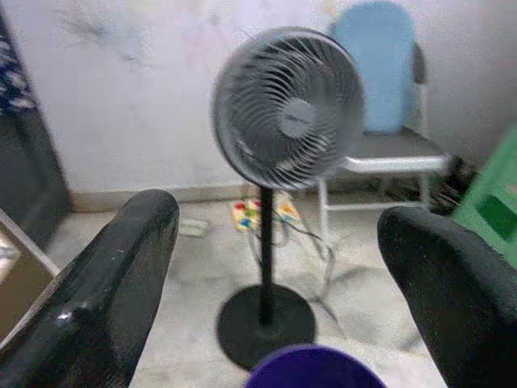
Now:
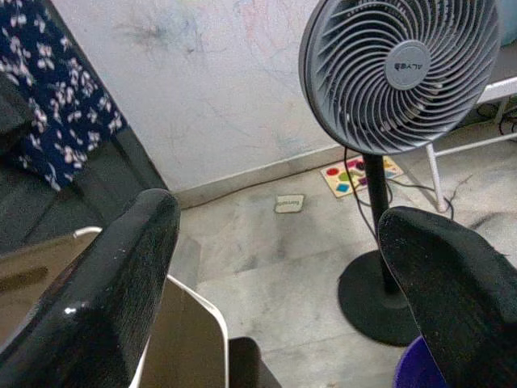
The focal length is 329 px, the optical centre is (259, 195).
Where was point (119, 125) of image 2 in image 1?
[28, 107]
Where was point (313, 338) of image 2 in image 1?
[182, 360]
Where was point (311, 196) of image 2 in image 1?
[215, 224]
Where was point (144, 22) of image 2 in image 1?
[85, 16]
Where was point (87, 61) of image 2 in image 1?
[9, 32]
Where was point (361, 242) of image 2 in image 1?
[249, 274]
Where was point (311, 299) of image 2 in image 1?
[190, 322]
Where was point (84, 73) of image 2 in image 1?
[1, 42]
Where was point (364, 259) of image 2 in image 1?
[248, 291]
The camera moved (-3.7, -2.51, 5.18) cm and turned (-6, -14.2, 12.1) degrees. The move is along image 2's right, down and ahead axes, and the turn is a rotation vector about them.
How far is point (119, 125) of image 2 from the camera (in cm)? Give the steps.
Match in image 1: (28, 107)
Lens distortion: small
Without the rotation = (28, 107) rotated by (6, 14.2, -12.1) degrees = (115, 121)
Parallax in x = 115 - 119 = -4 px, too small to triangulate
Depth by eye ≈ 98.0 cm
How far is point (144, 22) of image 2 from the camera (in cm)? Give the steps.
Match in image 1: (85, 16)
Lens distortion: small
Without the rotation = (85, 16) rotated by (6, 14.2, -12.1) degrees = (138, 22)
Parallax in x = 138 - 144 = -6 px, too small to triangulate
Depth by eye ≈ 103.1 cm
